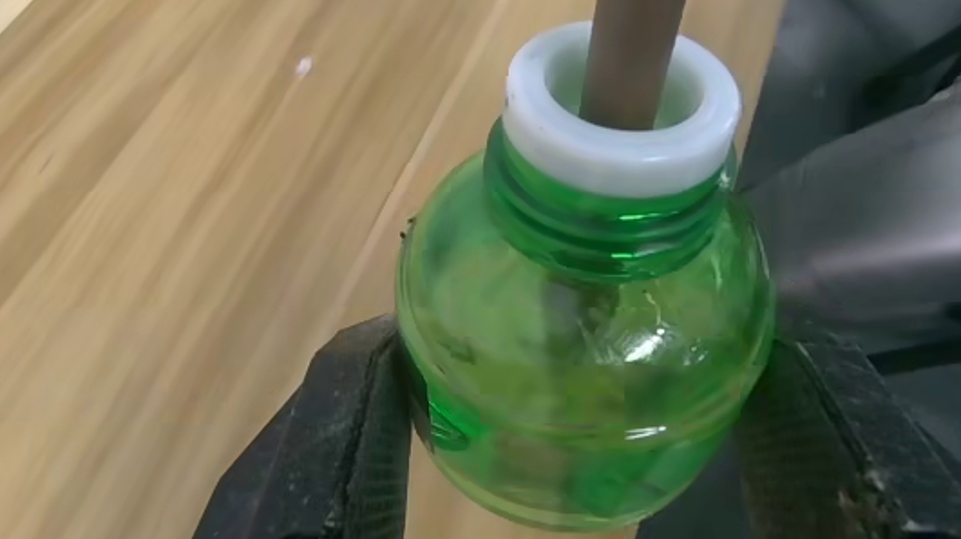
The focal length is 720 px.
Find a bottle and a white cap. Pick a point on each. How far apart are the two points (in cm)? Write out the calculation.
Bottle: at (587, 295), depth ≈ 7.2 cm
White cap: at (610, 161), depth ≈ 6.1 cm
Difference in the image plane ≈ 1.2 cm
Depth difference = 7.2 − 6.1 = 1.1 cm
Distance = √(difference in the image plane² + depth difference²) = √(1.2² + 1.1²) = 1.6 cm
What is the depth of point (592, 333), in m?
0.072
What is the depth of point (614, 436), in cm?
7.4
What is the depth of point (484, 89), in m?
0.257
